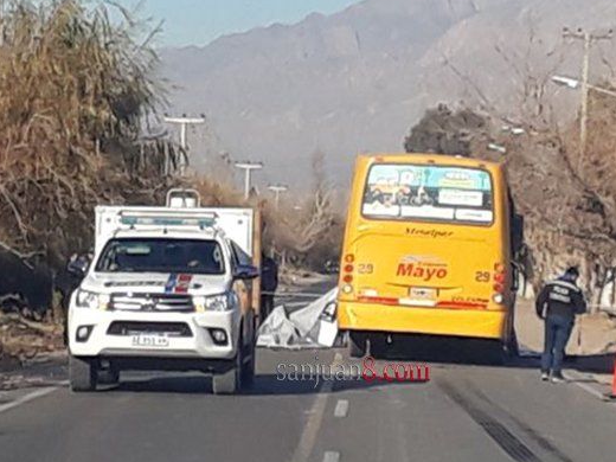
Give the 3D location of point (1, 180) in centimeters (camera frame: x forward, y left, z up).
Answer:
(3254, 599, 98)

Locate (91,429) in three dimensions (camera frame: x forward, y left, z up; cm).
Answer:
(1633, 213, -195)

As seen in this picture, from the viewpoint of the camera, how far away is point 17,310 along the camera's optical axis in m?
36.8

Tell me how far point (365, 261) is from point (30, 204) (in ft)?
31.6

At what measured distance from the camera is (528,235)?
63802mm

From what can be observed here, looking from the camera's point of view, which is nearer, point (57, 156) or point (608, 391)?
point (608, 391)

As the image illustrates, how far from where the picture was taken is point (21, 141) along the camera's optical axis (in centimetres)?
3260

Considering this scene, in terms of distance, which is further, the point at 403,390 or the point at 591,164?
the point at 591,164

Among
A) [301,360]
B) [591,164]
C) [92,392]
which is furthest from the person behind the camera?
[591,164]

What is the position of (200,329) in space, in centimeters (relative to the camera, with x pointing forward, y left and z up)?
(1939, 125, -115)

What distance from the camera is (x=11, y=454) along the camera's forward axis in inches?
565

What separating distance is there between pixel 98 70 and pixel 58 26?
1.24 meters

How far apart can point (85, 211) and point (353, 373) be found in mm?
10498

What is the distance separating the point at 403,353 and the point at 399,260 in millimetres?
4376

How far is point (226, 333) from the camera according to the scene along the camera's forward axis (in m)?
19.5

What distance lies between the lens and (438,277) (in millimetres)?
26167

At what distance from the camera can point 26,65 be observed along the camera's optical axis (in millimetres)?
33940

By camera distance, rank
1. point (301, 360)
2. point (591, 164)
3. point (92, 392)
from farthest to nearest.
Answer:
point (591, 164), point (301, 360), point (92, 392)

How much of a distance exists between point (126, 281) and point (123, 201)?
1624 centimetres

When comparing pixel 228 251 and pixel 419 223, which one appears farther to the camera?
pixel 419 223

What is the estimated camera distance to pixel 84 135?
112ft

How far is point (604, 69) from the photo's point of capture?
44572mm

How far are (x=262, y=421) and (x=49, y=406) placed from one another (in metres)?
2.65
